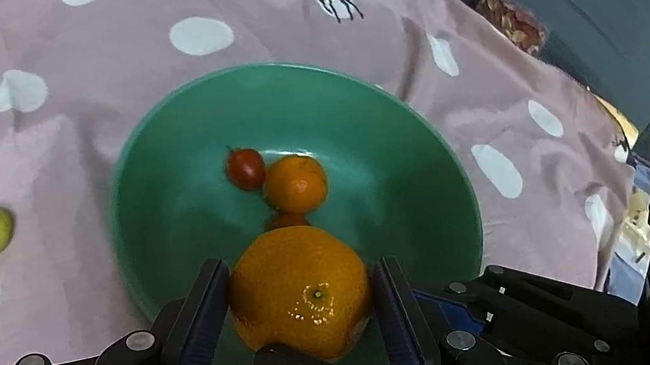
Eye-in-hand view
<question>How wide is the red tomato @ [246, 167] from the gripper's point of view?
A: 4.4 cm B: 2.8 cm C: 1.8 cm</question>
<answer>B</answer>
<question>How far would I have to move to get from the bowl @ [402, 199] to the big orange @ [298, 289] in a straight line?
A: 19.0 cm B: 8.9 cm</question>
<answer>A</answer>
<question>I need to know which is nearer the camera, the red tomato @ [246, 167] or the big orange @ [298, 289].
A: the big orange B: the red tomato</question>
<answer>A</answer>
